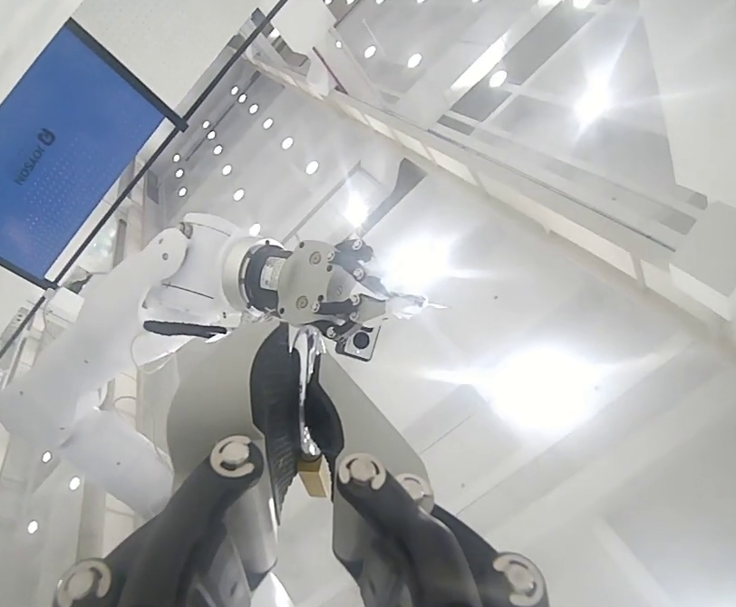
> Which lies at the greater depth: pixel 637,290 or pixel 1,270?
Pixel 637,290.
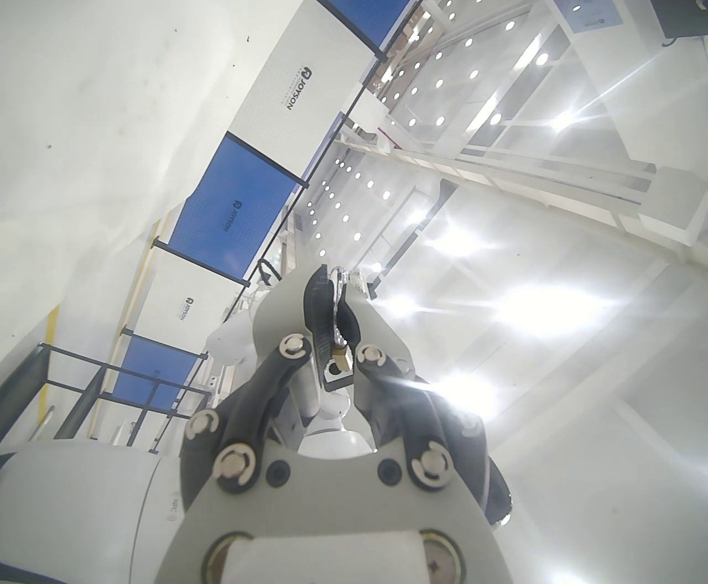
> Which lies at the greater depth: pixel 513,208 or pixel 604,182?
Pixel 513,208.
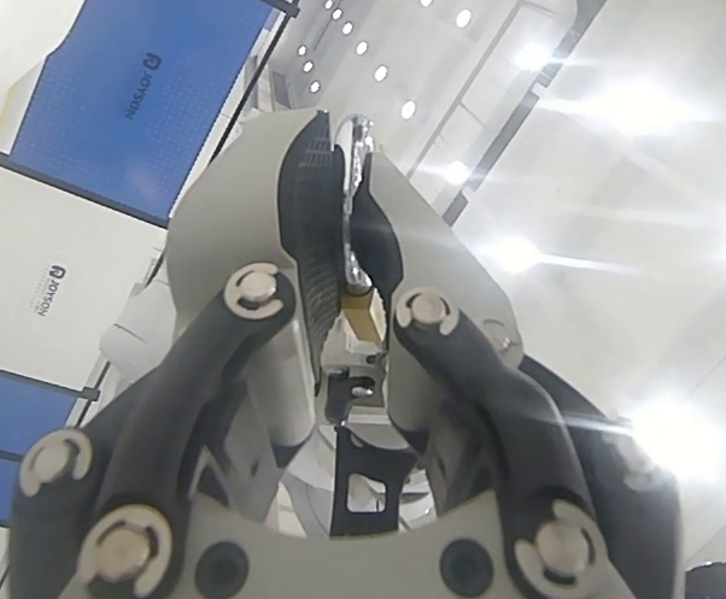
> Which lies at the greater depth: pixel 156,113 or pixel 81,358?
Pixel 81,358.
